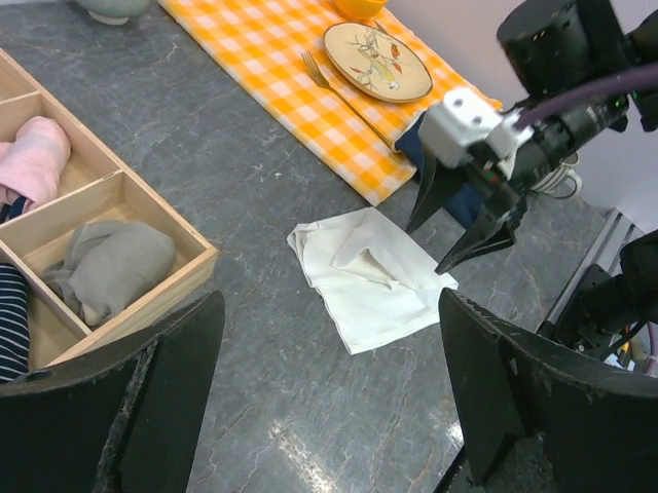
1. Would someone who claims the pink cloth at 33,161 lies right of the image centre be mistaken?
Yes
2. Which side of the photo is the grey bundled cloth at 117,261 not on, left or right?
Right
